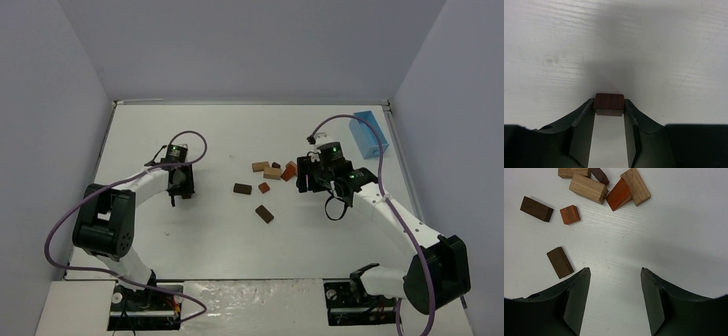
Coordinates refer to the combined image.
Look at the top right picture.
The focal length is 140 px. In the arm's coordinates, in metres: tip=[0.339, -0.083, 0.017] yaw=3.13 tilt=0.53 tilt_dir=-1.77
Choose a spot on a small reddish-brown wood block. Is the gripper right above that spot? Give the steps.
Small reddish-brown wood block: pixel (608, 103)
Where the gripper would land: (609, 101)
Error right in the picture ≈ -0.001 m
Error up in the picture ≈ 0.007 m
Picture right, in the arm's axes = (cos(yaw), sin(yaw)) = (cos(3.13), sin(3.13)) = (-1.000, 0.012)
Picture up, in the arm's axes = (-sin(yaw), cos(yaw)) = (-0.012, -1.000)
Move = error right × picture right + error up × picture up = -0.001 × (-1.000, 0.012) + 0.007 × (-0.012, -1.000) = (0.001, -0.007) m
New position = tip + move = (0.339, -0.083) + (0.001, -0.007) = (0.340, -0.090) m
Length of the move = √(0.001² + (-0.007)²) = 0.007 m
Lined up (within 0.02 m)? 0.007 < 0.02, so yes
